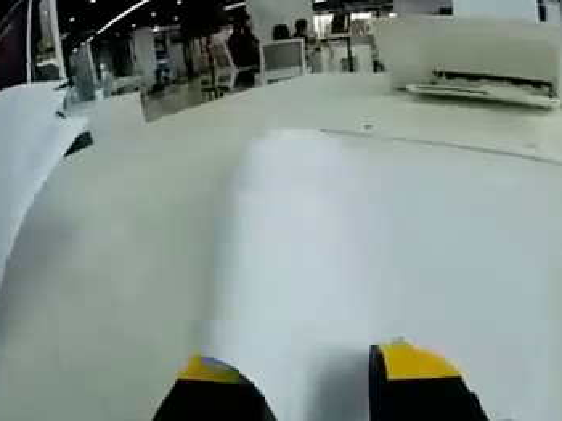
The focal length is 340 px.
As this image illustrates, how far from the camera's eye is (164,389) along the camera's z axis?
122 mm

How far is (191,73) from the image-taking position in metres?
4.74

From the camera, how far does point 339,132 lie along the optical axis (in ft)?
1.30

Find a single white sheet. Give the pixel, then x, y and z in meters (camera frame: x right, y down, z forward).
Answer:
(445, 272), at (0.083, 0.032, 0.156)

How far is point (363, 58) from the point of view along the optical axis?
3.73 meters

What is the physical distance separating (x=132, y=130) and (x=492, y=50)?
2.328 ft

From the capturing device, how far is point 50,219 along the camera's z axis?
0.994ft

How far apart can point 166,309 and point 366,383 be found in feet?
0.35

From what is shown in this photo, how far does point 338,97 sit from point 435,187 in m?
0.42

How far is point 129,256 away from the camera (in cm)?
22.0

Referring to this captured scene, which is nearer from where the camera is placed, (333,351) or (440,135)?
(333,351)

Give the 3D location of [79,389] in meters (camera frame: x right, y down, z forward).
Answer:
(-0.096, 0.083, 0.121)

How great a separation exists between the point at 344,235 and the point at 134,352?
0.445ft

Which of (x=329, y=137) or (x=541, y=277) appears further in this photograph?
(x=329, y=137)

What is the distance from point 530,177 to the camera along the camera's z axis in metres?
0.22

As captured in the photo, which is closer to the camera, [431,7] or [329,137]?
[329,137]

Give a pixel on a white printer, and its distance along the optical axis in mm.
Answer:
(484,61), 490 mm

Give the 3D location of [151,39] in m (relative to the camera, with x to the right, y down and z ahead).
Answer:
(-2.159, -2.708, 4.692)

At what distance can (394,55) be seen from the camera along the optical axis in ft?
1.88
